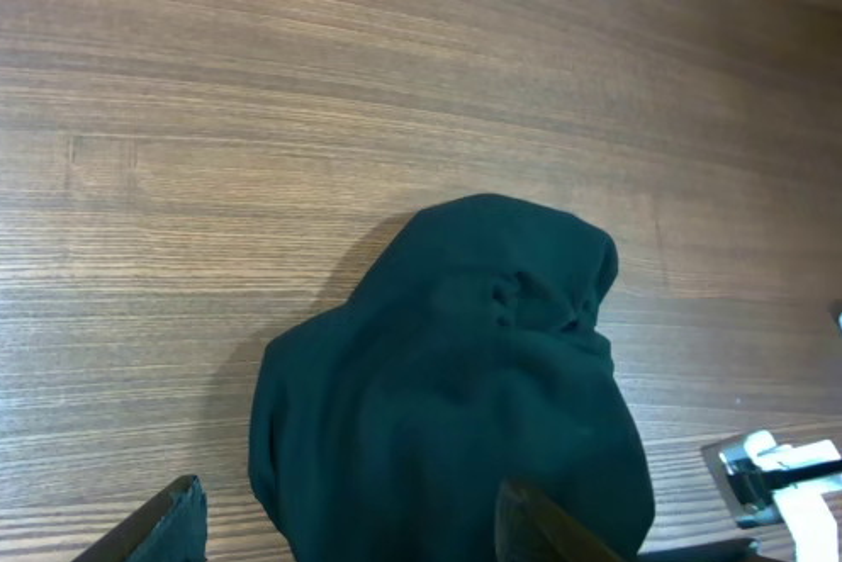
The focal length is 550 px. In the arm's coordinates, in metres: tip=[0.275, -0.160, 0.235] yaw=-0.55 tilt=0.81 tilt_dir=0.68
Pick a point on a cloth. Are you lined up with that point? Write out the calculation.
Cloth: pixel (440, 391)
Spot straight below the gripper: (213, 479)
Gap right in the image ~ 0.128 m
Gap up in the image ~ 0.053 m
Image right, in the arm's axes = (cos(yaw), sin(yaw)) = (cos(-0.55), sin(-0.55)) = (0.853, -0.523)
Image up, in the arm's axes = (-sin(yaw), cos(yaw)) = (0.523, 0.853)
Move = gap right * image right + gap up * image up = 0.128 * (0.853, -0.523) + 0.053 * (0.523, 0.853) = (0.137, -0.022) m
Target = tip + move = (0.275, -0.160) + (0.137, -0.022) = (0.412, -0.182) m
Distance to move = sqrt(0.137**2 + (-0.022)**2) = 0.139 m
Lined up (within 0.02 m)? 0.139 >= 0.02, so no
